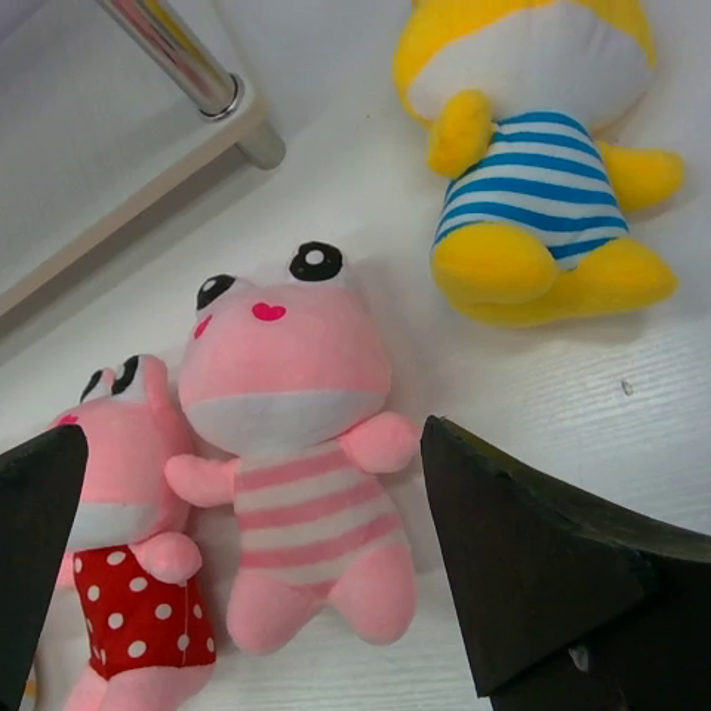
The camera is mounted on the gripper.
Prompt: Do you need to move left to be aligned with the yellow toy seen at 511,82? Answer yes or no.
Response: no

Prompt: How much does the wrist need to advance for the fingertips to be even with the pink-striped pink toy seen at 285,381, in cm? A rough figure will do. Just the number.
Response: 8

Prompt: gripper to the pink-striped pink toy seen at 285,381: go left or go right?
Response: right

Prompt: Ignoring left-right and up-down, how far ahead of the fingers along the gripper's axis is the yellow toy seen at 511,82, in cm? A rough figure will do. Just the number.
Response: 17

